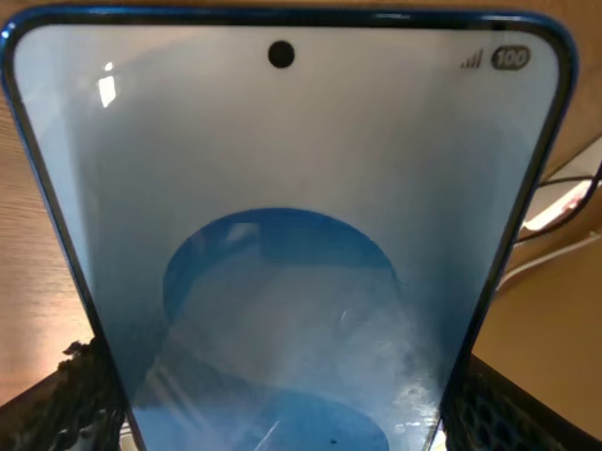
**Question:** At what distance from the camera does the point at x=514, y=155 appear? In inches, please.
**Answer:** 2.5 inches

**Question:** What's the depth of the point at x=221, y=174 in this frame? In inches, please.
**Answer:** 2.6 inches

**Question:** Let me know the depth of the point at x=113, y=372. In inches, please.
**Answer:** 3.4 inches

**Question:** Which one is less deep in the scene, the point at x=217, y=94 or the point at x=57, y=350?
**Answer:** the point at x=217, y=94

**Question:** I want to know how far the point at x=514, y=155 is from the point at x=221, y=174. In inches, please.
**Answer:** 1.8 inches

